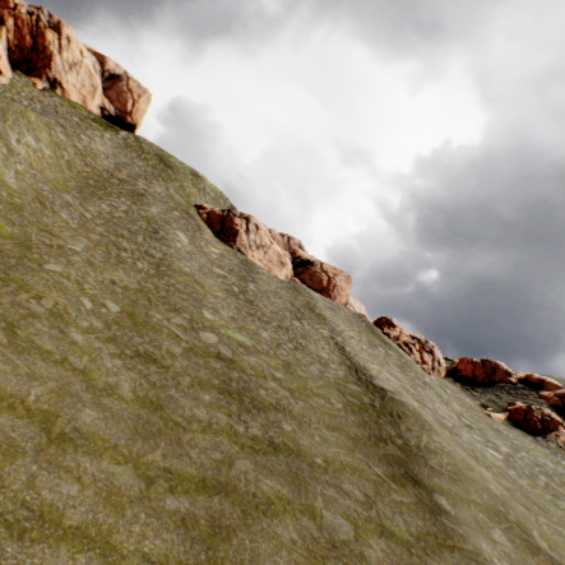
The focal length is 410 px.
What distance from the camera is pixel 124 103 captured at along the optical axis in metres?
69.5

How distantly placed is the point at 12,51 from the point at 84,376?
2396 inches

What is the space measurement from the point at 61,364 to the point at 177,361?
579cm

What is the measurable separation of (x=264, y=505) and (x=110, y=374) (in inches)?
305

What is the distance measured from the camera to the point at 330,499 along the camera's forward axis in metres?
15.4

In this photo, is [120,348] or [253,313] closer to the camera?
[120,348]

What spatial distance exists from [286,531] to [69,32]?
7287 centimetres

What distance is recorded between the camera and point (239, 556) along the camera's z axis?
11.4 m

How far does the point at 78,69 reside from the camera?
205 feet

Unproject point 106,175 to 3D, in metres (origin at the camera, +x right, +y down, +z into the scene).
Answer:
(-18.81, -11.59, 44.03)

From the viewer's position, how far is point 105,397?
15149mm

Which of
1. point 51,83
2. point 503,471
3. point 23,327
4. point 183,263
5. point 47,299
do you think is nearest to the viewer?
point 23,327

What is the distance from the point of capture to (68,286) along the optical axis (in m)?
20.8

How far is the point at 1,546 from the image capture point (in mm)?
8684

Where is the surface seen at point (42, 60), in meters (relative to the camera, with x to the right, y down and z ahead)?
(-33.91, -31.57, 57.61)

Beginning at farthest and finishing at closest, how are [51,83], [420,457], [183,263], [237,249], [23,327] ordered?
[51,83]
[237,249]
[183,263]
[420,457]
[23,327]

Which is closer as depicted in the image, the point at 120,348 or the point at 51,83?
the point at 120,348

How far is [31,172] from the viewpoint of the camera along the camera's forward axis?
28.8 meters

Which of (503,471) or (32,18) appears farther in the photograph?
(32,18)

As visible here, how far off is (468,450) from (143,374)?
22.2 meters

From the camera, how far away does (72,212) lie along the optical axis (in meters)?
29.3

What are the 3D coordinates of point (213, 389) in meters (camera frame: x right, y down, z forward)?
(-3.18, 4.96, 19.55)

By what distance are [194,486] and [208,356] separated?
9583mm
